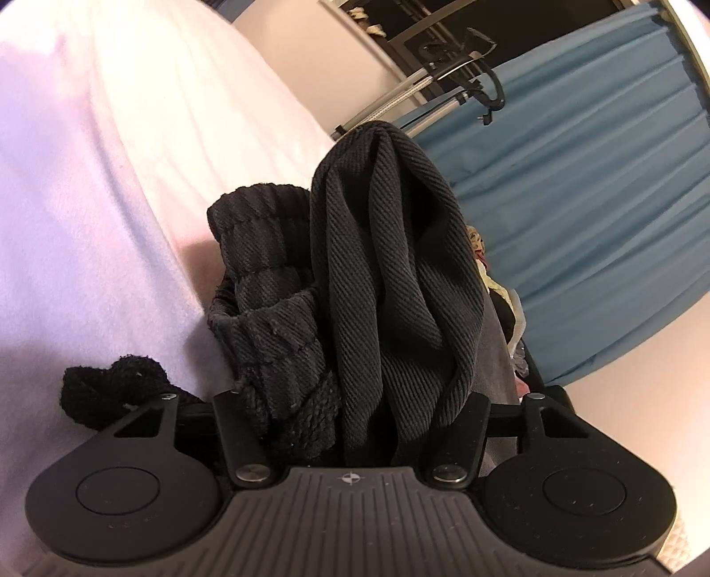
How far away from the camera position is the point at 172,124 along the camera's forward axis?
17.6cm

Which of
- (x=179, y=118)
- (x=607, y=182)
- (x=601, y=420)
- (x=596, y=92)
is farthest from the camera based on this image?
(x=601, y=420)

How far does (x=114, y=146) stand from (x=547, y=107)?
5.005ft

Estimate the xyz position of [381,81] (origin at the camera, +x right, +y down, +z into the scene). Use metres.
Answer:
(0.131, -0.921, 1.201)

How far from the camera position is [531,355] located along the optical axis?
167.9 centimetres

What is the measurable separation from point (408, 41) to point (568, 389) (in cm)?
210.0

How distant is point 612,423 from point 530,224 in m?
1.15

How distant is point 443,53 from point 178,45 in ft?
3.45

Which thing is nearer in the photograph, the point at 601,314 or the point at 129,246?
the point at 129,246

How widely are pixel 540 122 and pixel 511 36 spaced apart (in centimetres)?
46.8

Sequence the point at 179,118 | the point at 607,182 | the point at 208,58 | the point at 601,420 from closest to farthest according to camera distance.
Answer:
1. the point at 179,118
2. the point at 208,58
3. the point at 607,182
4. the point at 601,420

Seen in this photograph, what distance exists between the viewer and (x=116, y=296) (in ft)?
0.36

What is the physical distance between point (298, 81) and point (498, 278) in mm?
1314

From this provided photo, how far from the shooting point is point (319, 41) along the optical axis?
1.15 meters

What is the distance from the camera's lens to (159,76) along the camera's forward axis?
6.97 inches

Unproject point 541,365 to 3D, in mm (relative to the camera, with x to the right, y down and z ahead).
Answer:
(1121, 401, 1705)

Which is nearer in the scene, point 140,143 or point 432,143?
point 140,143

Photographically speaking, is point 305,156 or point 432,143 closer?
point 305,156

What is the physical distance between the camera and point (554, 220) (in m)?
1.30

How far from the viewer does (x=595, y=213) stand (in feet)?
4.02

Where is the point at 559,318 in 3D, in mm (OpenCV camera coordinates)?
(1115, 110, 1529)

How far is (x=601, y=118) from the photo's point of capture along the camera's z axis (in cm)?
100.3

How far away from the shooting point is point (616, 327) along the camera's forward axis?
4.807 ft
